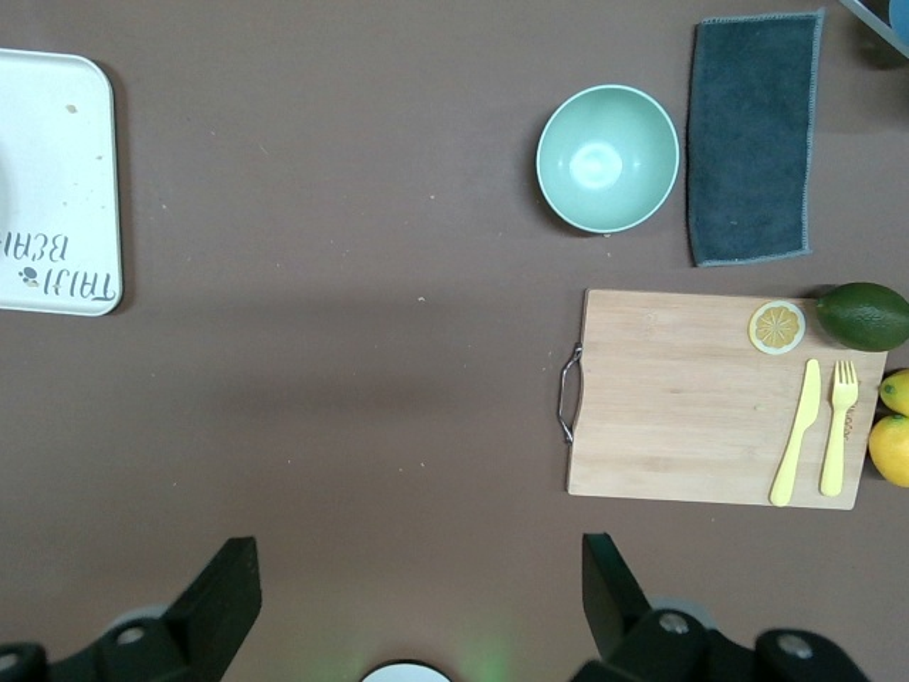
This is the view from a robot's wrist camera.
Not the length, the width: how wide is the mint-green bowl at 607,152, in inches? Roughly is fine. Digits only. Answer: 5
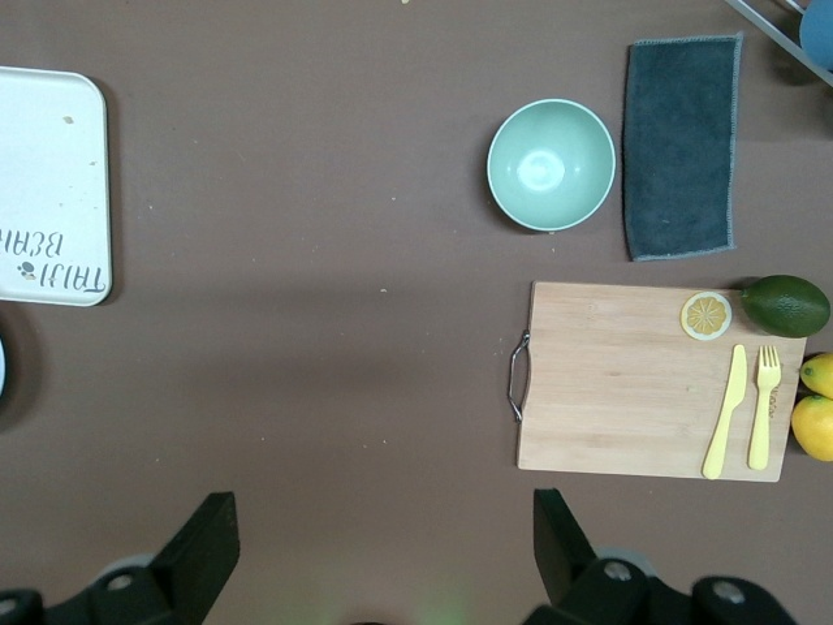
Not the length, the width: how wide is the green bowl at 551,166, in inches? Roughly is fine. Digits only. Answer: 5
